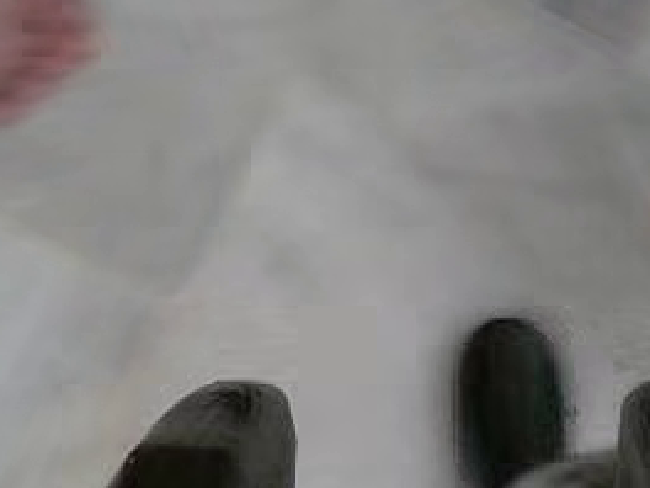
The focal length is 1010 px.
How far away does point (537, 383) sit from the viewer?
572mm

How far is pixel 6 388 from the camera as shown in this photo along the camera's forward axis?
62.7cm

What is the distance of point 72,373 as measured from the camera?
623mm

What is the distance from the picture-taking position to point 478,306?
1.995 ft

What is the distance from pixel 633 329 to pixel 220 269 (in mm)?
259

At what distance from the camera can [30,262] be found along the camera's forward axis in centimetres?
64.5

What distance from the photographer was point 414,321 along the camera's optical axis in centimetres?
60.9

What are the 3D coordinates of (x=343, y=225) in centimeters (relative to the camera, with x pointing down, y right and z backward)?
(-1.1, 1.1, -62.3)

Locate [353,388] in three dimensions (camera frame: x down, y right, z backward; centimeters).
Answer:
(8.9, 1.7, -60.5)

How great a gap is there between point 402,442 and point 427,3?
0.941ft

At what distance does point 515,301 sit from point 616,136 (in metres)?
0.123

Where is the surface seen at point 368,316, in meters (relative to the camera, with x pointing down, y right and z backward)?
(0.045, 0.026, -0.611)

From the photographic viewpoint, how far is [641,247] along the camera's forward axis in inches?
23.88

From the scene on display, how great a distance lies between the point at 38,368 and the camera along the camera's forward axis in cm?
62.7

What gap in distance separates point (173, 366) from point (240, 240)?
8.8 cm

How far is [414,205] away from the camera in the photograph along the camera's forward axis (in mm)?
622
